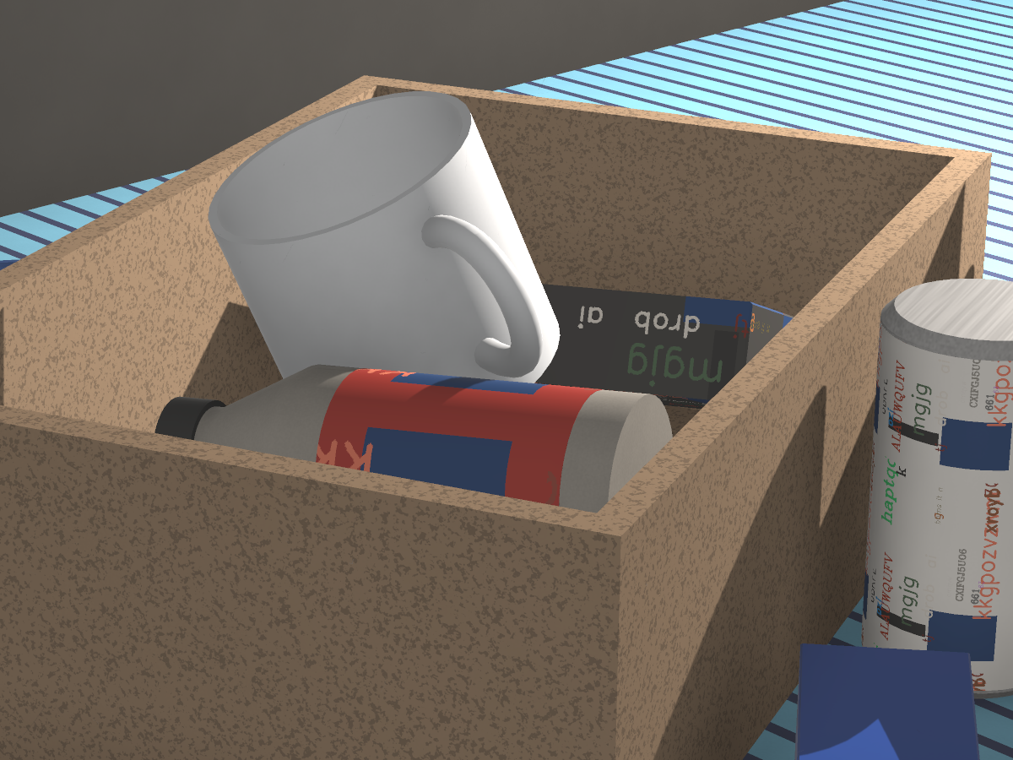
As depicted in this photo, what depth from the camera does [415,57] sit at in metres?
1.532

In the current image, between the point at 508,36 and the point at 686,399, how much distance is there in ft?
1.990

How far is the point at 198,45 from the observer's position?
1422mm

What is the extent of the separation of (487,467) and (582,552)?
0.313 ft

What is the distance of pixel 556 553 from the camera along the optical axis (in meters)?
0.740

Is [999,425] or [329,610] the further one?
[999,425]

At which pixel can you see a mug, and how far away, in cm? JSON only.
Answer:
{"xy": [392, 257], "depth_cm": 87.2}

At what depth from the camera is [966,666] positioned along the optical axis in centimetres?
83.7

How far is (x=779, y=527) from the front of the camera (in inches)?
34.13

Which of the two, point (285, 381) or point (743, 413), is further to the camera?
point (285, 381)

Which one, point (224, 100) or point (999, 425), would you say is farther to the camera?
point (224, 100)

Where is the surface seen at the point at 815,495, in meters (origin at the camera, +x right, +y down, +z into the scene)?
(0.098, 0.037, 0.900)

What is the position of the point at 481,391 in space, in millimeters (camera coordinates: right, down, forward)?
(-7, 3, 844)

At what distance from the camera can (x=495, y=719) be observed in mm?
765

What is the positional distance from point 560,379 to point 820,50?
712 mm

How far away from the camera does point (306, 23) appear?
1.470 metres

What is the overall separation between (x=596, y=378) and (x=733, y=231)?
0.123m

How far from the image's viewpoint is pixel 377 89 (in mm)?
1139
